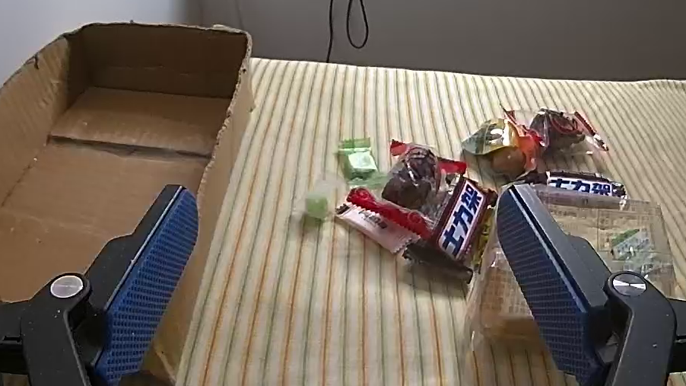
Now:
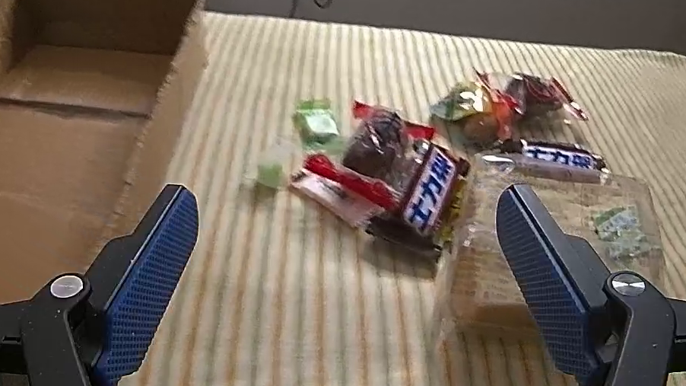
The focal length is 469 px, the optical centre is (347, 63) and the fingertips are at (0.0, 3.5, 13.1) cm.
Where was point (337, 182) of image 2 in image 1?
[377, 213]
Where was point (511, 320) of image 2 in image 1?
[531, 332]
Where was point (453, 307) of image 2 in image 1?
[481, 321]
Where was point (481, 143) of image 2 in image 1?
[509, 175]
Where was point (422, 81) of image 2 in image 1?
[454, 120]
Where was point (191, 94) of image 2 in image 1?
[241, 134]
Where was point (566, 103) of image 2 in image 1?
[588, 136]
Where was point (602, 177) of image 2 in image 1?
[621, 203]
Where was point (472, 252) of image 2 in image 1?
[498, 272]
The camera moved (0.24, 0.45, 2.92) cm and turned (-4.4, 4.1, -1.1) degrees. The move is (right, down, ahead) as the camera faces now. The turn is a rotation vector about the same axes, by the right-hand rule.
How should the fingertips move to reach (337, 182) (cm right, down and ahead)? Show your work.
In image 1: (377, 213)
Lens distortion: small
Corrected for the turn = (377, 213) rotated by (4.4, -4.1, 1.1) degrees = (341, 174)
Shift in y = 174 - 182 = -8 px, too small to triangulate
Depth by eye: about 24.8 cm
Right of the camera = (x - centre x) * depth / focal length = (337 - 347) * 24.8 / 469 = -0.5 cm
Down from the camera = (y - centre y) * depth / focal length = (182 - 63) * 24.8 / 469 = 6.3 cm
From the fingertips = (right, down, depth) - fingertips = (-0.5, 6.3, 24.8) - (0.0, 3.5, 13.1) = (-0.5, 2.8, 11.7) cm
Would closing now pinch that exact spot? no
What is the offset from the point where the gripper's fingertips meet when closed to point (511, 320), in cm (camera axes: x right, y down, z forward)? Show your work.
In image 1: (531, 332)
Lens distortion: too large to triangulate
Depth by eye: about 17.6 cm
Right of the camera: about 7.3 cm
Down from the camera: about 11.4 cm
From the fingertips = (right, down, depth) - fingertips = (7.3, 11.4, 17.6) - (0.0, 3.5, 13.1) = (7.3, 7.9, 4.5) cm
Would closing now pinch that exact spot? no
